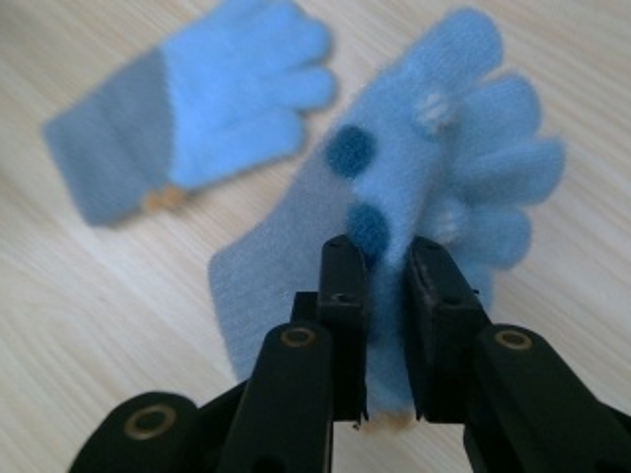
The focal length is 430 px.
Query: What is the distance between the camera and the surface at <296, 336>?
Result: 6.3 centimeters
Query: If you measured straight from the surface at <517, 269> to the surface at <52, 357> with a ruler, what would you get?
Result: 21.2 centimeters
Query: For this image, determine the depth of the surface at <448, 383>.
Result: 6.8 centimeters
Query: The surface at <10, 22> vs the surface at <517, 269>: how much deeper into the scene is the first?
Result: 4.7 centimeters
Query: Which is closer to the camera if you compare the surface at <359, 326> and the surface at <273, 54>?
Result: the surface at <359, 326>
